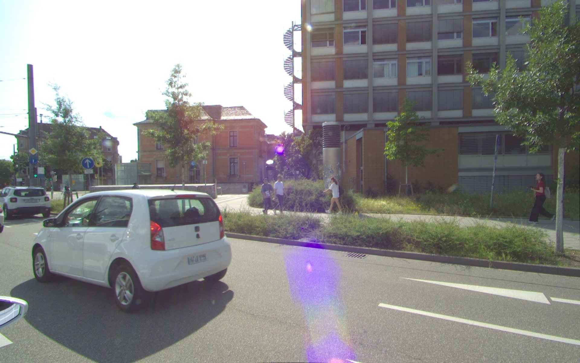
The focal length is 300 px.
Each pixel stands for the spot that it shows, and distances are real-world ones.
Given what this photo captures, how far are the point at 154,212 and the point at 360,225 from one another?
5579mm

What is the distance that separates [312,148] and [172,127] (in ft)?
81.5

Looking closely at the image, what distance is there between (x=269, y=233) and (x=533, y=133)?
6.83 meters

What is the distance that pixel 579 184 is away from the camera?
18208 mm

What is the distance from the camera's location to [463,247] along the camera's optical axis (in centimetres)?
631

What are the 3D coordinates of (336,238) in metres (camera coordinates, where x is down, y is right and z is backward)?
(1.30, 1.22, -7.77)

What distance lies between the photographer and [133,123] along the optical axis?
4842 centimetres

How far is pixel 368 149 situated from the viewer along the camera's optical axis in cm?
2127

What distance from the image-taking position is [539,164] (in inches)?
776

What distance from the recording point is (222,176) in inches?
1855

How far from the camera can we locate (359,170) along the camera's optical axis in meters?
23.8

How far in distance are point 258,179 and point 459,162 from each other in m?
30.9

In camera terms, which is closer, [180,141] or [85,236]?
[85,236]

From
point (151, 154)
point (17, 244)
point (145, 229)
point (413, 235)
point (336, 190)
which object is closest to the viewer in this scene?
point (145, 229)

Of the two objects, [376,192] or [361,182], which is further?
[361,182]

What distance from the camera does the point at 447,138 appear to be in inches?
804

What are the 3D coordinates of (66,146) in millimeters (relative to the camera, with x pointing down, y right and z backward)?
(-2321, -13384, -17729)

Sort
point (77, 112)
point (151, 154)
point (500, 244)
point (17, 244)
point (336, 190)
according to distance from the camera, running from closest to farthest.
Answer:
point (500, 244) → point (17, 244) → point (336, 190) → point (77, 112) → point (151, 154)

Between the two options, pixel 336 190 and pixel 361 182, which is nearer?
pixel 336 190

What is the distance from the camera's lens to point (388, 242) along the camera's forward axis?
7411 mm

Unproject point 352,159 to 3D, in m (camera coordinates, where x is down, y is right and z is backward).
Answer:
(-2.24, 5.33, -25.62)

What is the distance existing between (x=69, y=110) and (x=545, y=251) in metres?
23.0

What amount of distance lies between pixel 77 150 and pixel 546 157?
30209 millimetres
